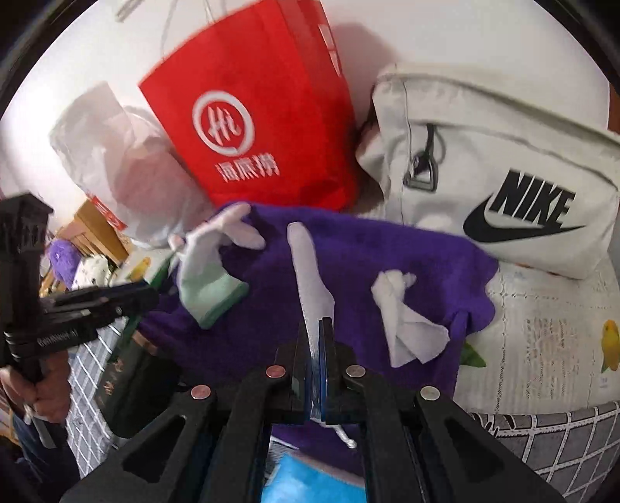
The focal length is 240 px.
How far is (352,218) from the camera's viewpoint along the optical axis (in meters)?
0.243

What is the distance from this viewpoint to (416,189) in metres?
0.198

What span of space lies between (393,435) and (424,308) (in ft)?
0.530

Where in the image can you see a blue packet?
[306, 480]

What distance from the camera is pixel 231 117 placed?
8.31 inches

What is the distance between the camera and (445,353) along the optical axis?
146 millimetres

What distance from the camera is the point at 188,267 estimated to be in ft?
0.801

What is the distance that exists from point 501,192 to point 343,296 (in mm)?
176

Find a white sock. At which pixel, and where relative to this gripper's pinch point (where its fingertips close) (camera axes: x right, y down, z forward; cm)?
(310, 279), offset (-0.4, -2.7, 0.6)

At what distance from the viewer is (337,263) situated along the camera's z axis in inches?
9.82

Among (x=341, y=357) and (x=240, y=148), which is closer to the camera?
(x=341, y=357)

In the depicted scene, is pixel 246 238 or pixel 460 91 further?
pixel 246 238

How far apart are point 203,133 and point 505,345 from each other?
391 millimetres

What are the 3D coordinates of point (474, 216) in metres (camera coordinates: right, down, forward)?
(0.141, -0.041, 0.174)

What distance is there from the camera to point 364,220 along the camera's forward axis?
0.780 feet

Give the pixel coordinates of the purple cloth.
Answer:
(368, 247)

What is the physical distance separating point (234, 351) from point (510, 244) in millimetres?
286

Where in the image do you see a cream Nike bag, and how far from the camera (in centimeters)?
(504, 174), 14.1 centimeters

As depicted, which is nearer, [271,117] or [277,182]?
[271,117]

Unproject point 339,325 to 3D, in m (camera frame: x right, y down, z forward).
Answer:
(0.022, 0.056, 0.208)

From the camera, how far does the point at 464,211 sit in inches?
7.00

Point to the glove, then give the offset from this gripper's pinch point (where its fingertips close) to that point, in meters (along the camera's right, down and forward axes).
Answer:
(209, 271), offset (-0.126, -0.027, 0.137)

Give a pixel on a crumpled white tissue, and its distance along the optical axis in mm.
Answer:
(407, 321), 173 mm
